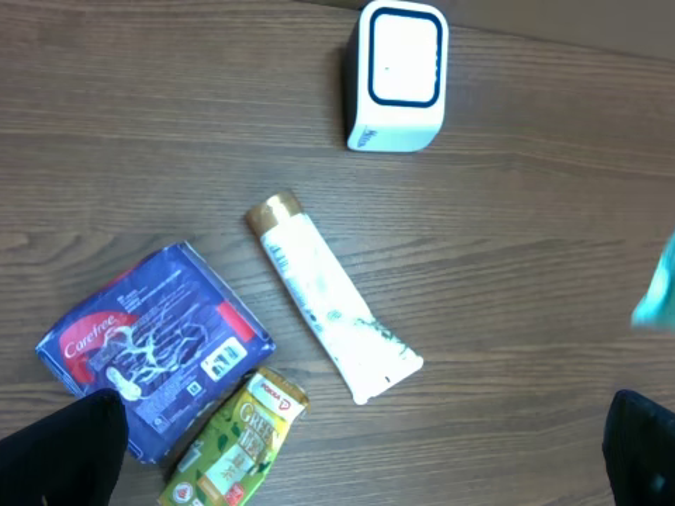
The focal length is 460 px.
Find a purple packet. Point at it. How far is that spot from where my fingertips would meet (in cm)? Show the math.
Where the fingertips would meet: at (353, 416), depth ≈ 9.5 cm
Purple packet: at (163, 338), depth ≈ 34.8 cm
Ahead = object depth - fingertip depth = 34.8 - 9.5 = 25.3 cm
Right of the fingertips ≈ -14.8 cm
Down from the fingertips ≈ 3.0 cm
Distance = √(ahead² + right² + down²) = √(25.3² + (-14.8)² + 3.0²) = 29.5 cm
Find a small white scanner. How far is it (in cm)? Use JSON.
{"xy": [394, 65], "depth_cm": 42.0}
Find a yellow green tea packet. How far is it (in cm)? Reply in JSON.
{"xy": [232, 454], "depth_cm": 36.5}
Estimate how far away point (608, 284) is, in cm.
55.1
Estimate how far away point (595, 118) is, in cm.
58.1
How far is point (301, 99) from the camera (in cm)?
47.0
